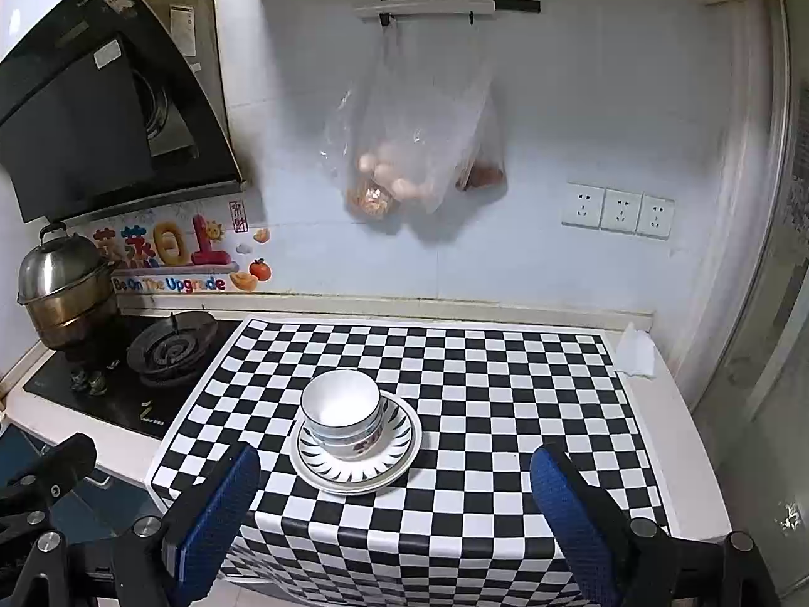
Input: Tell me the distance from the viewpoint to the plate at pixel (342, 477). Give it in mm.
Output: 523 millimetres
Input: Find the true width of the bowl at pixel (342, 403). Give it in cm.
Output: 10.9 centimetres
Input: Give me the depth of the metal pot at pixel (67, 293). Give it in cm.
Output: 68.5 centimetres
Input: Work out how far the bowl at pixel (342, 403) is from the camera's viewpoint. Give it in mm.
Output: 509 millimetres
